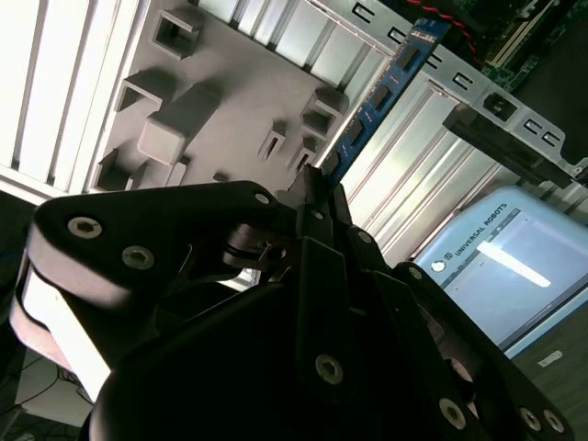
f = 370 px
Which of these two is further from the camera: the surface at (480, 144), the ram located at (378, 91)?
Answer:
the surface at (480, 144)
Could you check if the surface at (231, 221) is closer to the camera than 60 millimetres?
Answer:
no
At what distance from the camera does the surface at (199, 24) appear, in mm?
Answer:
321 millimetres
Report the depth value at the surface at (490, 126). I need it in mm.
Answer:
228 millimetres
